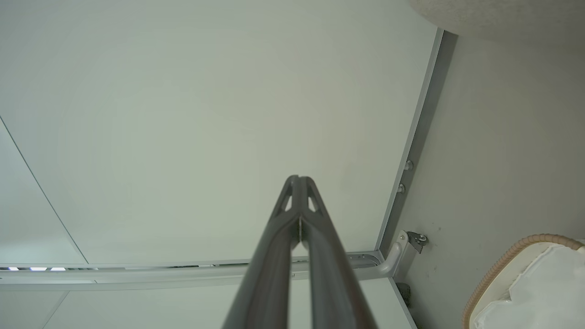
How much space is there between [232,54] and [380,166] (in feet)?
1.816

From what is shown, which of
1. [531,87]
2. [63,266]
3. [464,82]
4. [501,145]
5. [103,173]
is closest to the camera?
[531,87]

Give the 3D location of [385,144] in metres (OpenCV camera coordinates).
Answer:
(0.292, -0.061, 0.700)

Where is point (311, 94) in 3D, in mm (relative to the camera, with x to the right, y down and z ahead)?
(53, -188, 612)

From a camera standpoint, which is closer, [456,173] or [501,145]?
[501,145]

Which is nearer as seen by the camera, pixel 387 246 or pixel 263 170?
pixel 263 170

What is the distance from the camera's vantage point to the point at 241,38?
53.7 centimetres

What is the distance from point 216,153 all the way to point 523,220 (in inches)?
29.24

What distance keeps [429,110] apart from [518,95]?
0.273 m

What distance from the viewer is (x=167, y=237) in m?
0.812

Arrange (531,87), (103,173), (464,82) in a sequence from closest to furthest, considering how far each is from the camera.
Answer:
(531,87) < (464,82) < (103,173)

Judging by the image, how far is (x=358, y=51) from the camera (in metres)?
0.567

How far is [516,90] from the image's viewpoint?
43.7 centimetres

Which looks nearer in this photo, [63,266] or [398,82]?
[398,82]

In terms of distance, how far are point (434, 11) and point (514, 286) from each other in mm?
434

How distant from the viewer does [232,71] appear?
571 millimetres

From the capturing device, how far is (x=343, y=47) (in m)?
0.561

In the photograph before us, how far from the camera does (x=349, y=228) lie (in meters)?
0.862

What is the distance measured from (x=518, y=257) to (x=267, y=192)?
0.605 m

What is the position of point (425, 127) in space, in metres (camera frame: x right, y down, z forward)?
(0.433, -0.119, 0.725)

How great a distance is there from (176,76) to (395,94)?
588 mm

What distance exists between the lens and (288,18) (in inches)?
20.62

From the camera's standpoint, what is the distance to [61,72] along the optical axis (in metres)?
0.530
